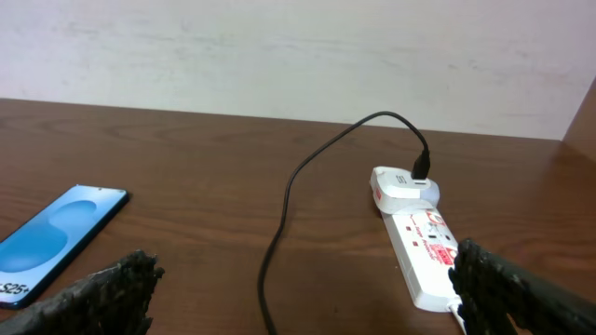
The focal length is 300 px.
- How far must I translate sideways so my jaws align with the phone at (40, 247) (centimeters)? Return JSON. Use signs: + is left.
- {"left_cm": 24.1}
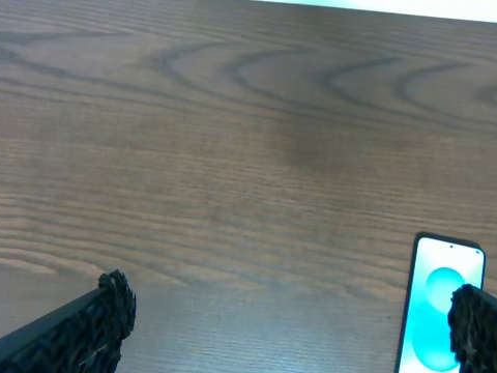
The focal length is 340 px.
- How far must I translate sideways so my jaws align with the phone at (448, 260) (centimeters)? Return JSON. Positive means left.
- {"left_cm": -16.5}
